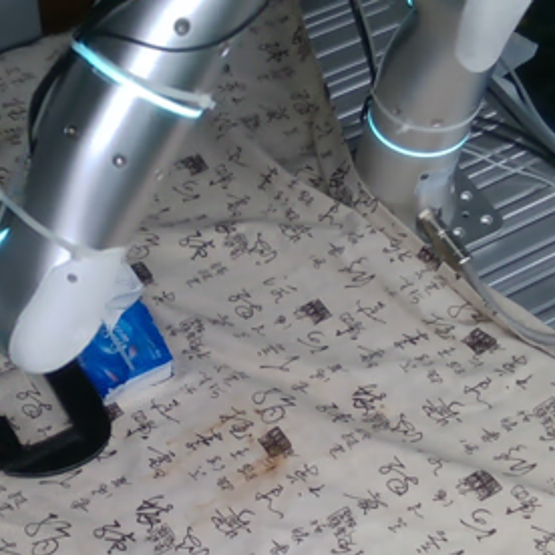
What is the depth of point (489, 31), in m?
0.925
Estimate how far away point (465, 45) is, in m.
0.943
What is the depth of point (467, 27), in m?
0.916
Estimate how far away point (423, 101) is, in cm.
102.7
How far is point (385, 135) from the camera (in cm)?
110.0
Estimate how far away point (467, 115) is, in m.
1.056
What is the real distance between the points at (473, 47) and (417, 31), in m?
0.065
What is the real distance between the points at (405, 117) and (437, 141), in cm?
5.2
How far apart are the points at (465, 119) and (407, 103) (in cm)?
7.6
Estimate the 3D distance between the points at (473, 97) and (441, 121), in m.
0.042
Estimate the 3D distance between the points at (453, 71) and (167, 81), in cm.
48.2
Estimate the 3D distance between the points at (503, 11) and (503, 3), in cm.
1.4
